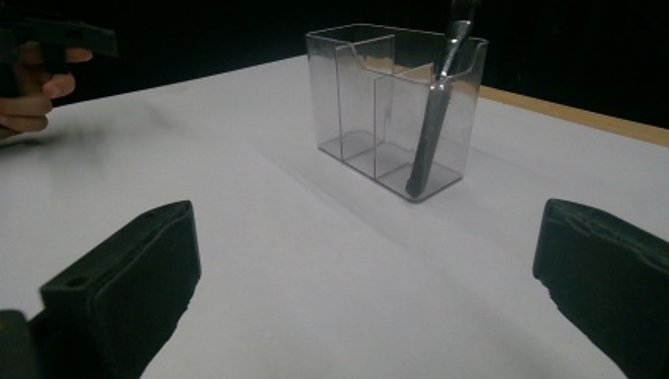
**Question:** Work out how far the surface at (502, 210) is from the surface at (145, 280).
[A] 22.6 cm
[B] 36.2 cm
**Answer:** [A]

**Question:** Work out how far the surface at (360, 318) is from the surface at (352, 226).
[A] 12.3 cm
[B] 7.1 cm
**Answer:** [B]

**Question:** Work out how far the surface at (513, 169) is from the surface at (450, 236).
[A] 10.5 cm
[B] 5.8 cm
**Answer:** [A]

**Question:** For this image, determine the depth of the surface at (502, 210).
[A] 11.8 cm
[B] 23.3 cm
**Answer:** [B]

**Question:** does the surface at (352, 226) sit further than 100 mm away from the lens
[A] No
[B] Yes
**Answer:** [B]

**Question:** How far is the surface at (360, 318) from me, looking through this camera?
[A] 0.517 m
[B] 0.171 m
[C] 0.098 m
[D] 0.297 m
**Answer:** [B]

